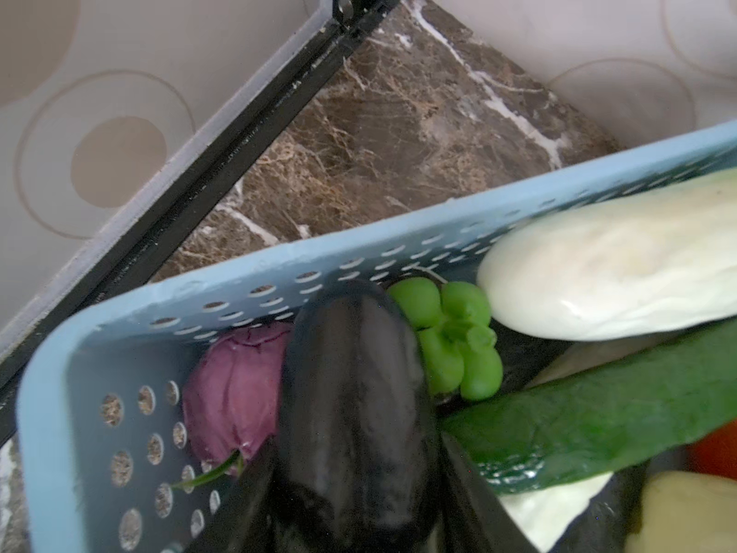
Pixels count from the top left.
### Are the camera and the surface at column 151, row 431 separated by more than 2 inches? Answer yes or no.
yes

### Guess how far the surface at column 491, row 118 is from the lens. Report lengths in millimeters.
206 millimeters

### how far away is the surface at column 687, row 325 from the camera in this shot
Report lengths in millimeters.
111 millimeters

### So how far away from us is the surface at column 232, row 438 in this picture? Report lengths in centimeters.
10.0 centimeters

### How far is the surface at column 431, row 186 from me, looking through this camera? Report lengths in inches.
7.5 inches

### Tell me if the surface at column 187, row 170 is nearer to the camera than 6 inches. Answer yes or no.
no

